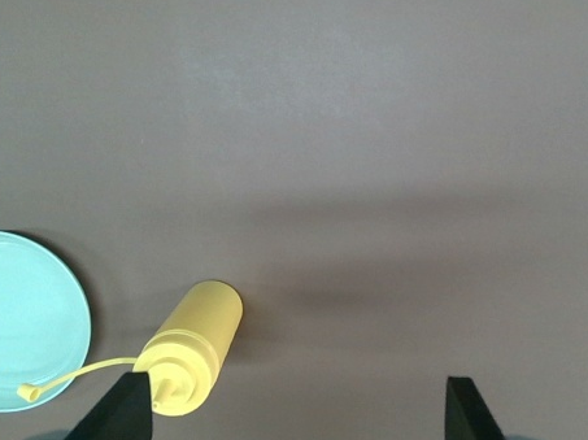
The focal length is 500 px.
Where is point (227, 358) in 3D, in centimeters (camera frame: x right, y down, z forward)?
(-7.2, 15.4, 56.9)

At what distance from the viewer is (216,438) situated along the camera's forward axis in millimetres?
588

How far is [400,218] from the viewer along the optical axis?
525 millimetres

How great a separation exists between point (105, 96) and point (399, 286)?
1.196ft

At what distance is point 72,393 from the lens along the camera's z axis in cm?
59.0

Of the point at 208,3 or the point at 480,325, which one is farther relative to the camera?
the point at 480,325

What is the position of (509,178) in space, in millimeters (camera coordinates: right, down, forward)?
(227, -44, 509)

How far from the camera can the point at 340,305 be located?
547mm

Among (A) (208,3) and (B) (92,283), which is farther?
(B) (92,283)

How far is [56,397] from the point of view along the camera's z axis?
1.942ft

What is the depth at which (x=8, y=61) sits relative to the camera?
1.732 ft

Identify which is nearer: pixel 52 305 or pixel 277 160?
pixel 277 160

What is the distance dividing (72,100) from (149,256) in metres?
0.179

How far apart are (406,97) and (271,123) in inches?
5.55

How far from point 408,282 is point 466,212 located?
9.8 cm

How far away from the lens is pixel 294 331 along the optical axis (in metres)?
0.557

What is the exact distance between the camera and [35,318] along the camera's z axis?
0.569 metres

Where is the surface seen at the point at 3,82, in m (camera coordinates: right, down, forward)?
(-0.296, -0.141, 0.532)

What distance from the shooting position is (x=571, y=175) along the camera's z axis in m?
0.504

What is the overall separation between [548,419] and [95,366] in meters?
0.483

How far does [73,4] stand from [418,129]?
0.369m
